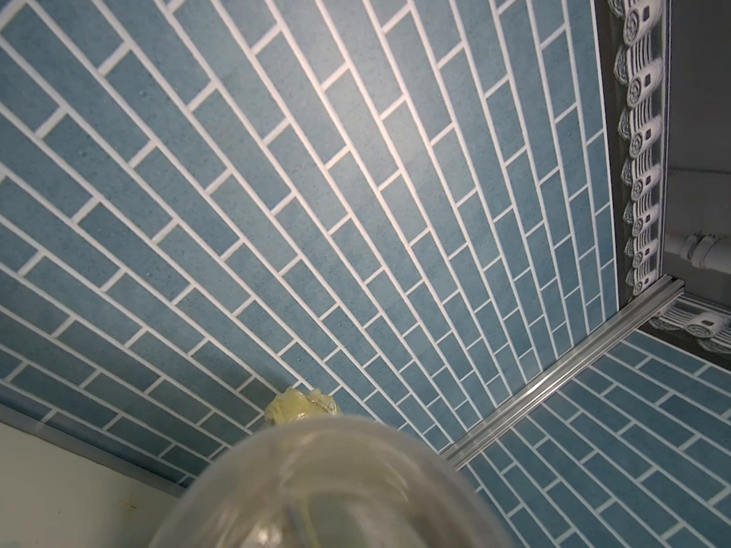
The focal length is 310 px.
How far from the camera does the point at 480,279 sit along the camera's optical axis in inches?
21.61

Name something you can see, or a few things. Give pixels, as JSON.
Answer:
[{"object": "blurred jar", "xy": [328, 489]}]

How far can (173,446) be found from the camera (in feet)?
1.443

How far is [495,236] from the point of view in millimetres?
526

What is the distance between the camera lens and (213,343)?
40.3cm

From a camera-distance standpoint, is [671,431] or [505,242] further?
[671,431]

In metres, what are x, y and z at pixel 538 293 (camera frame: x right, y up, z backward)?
(0.320, -0.038, -0.623)

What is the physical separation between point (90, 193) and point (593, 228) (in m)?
0.750

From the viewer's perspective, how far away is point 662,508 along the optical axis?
53.4 cm

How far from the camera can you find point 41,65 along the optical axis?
0.246 m

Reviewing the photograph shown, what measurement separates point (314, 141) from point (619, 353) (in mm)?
764

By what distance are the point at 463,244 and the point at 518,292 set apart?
0.173 metres

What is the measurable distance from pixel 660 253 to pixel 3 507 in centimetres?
109.8

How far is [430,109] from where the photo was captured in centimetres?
40.4

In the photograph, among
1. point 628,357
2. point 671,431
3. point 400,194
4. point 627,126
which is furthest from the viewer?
point 628,357

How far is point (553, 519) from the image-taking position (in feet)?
1.890

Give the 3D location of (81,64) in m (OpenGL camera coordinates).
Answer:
(-0.255, 0.176, -0.257)

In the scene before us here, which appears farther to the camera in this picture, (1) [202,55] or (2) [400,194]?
(2) [400,194]
